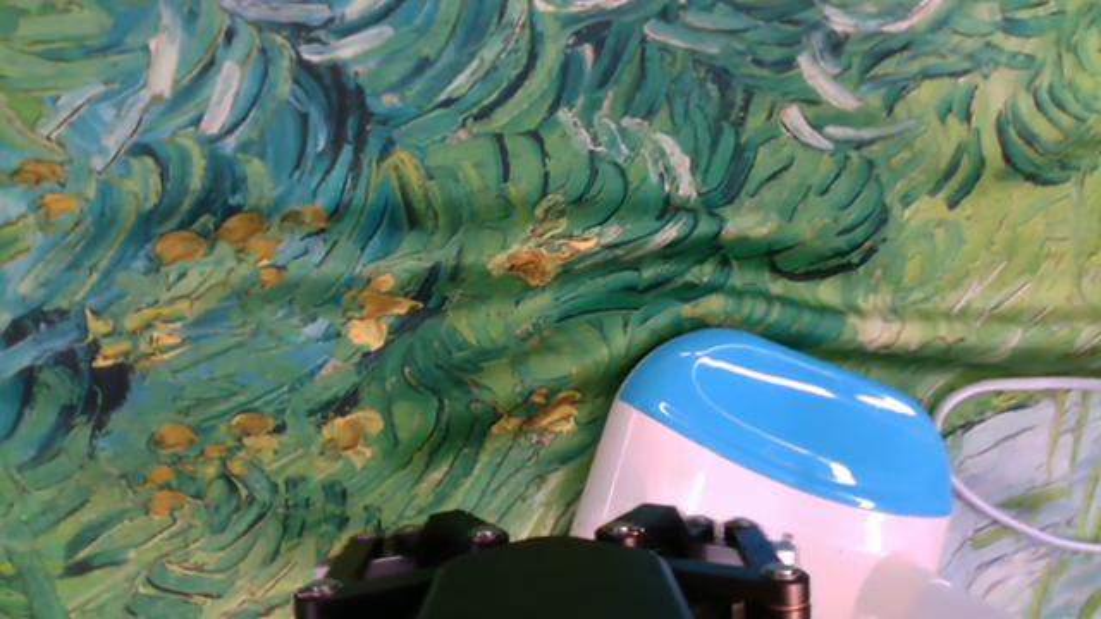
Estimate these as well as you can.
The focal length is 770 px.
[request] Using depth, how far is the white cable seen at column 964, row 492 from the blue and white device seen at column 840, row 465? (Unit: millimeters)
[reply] Somewhere around 91 mm.
